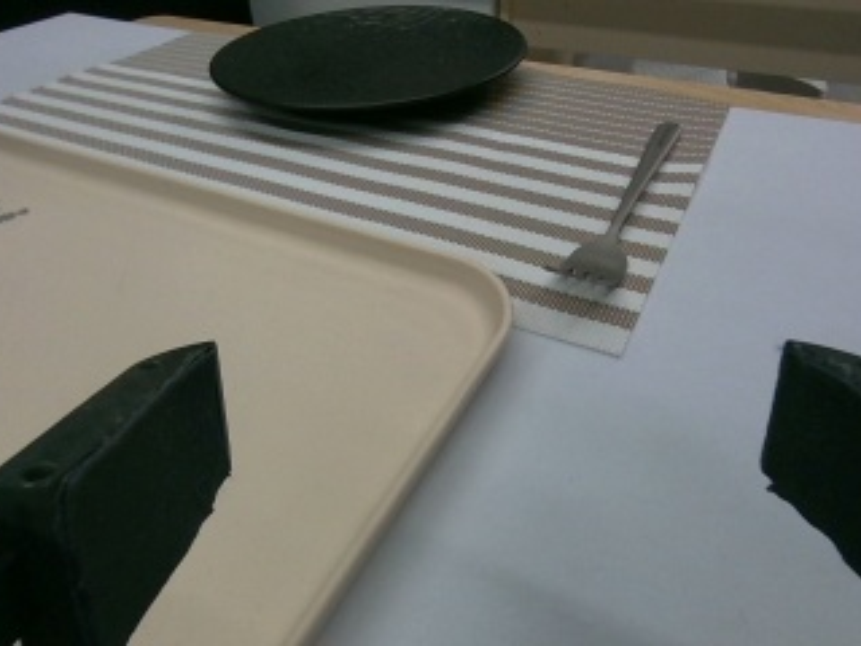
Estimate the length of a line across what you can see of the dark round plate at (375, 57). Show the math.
Physical span ≈ 19.9 cm
Opposite edges: (214, 76), (524, 41)
Span in pixels = √((524 − 214)² + (76 − 41)²) = 312 px
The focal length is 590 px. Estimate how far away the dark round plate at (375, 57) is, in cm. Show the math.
Depth = focal length × physical span / span in pixels = 590 × 19.9 / 312 = 37.6 cm
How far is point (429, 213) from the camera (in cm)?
27.0
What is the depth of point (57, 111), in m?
0.385
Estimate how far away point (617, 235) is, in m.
0.247
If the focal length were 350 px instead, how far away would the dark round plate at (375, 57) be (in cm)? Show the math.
Depth = focal length × physical span / span in pixels = 350 × 19.9 / 312 = 22.3 cm
